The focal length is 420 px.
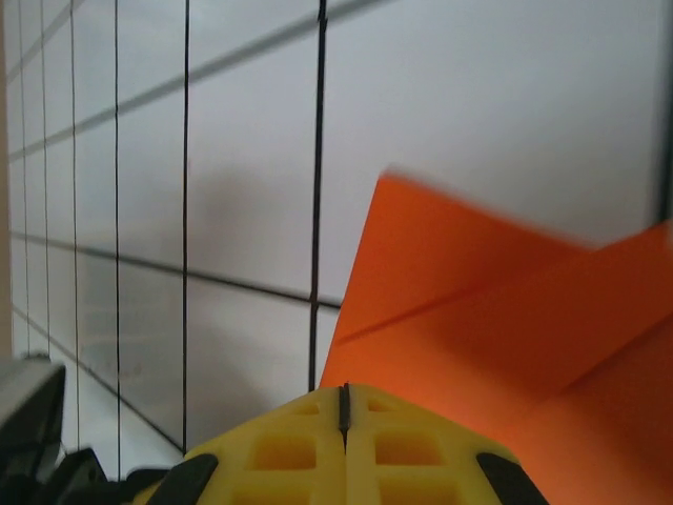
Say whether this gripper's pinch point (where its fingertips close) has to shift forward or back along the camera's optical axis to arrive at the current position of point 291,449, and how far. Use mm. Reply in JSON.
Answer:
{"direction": "back", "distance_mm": 21}

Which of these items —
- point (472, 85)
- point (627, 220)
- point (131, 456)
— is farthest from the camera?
point (131, 456)

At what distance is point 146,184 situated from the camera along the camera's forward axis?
25.0 cm

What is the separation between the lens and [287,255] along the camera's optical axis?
0.162 meters

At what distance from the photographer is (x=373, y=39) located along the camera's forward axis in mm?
130

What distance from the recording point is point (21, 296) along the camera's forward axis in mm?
524

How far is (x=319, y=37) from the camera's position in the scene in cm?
14.6

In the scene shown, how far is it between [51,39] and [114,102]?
18.7cm

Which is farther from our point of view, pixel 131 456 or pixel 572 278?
pixel 131 456

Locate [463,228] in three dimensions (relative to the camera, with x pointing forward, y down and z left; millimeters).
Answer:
(112, -8, -34)

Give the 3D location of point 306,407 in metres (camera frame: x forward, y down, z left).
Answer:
(0.080, 0.029, 0.006)

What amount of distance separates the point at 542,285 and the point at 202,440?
0.187 m

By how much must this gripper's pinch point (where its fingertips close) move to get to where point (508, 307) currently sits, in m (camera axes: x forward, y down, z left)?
(0.010, -0.022, -0.041)

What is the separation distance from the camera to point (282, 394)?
16.8 centimetres

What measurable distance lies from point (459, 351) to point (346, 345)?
42 millimetres

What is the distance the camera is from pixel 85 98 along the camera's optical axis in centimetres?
32.5

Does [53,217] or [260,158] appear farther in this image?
[53,217]

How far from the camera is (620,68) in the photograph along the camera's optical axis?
86 millimetres

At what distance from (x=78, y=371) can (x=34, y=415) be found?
27.3 cm

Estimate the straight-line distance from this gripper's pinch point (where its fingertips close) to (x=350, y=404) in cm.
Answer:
1.5

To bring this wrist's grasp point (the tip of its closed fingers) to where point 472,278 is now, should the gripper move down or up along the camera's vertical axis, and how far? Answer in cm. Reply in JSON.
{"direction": "up", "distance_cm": 2.9}

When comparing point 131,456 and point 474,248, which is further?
point 131,456

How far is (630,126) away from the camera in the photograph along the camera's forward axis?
8.6 cm

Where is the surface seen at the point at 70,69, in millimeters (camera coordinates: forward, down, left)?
(349, -159, 225)

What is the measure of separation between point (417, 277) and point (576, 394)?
0.049 meters

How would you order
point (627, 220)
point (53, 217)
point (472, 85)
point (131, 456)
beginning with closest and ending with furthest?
point (627, 220)
point (472, 85)
point (131, 456)
point (53, 217)

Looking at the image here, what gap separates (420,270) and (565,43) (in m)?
0.065
